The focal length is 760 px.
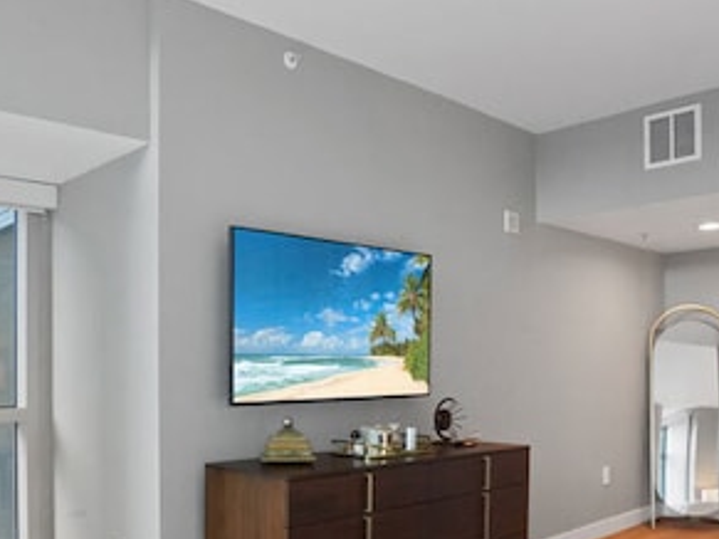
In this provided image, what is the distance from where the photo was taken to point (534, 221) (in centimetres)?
503

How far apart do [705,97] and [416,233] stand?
1774mm

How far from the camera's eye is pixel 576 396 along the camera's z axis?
17.2ft

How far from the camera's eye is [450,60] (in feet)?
12.8

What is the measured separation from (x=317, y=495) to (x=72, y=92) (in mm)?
1759

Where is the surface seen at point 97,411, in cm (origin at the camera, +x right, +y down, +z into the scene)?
(-116, 63, 326)

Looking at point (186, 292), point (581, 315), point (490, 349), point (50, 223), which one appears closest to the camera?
point (186, 292)

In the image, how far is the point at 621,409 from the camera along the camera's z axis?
569 centimetres

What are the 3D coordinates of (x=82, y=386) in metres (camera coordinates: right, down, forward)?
(-1.27, 0.54, 3.36)

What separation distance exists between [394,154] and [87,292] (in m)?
1.68

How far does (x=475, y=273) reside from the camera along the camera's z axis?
4479 millimetres

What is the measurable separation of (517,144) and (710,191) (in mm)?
1151

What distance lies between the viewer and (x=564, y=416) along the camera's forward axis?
5092 millimetres

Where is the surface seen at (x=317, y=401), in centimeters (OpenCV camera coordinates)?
(-20, 62, 348)

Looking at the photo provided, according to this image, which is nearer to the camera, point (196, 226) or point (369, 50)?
point (196, 226)

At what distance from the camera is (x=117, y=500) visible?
3108mm

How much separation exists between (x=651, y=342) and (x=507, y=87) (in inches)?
110

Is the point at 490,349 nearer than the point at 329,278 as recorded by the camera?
No

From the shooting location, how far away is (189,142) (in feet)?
10.3

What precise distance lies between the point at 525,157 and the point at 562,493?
2195mm

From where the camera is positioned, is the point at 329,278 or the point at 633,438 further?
the point at 633,438

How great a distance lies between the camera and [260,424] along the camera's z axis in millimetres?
3276

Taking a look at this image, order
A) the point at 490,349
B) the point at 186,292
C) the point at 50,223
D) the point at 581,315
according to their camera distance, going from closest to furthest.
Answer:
the point at 186,292
the point at 50,223
the point at 490,349
the point at 581,315
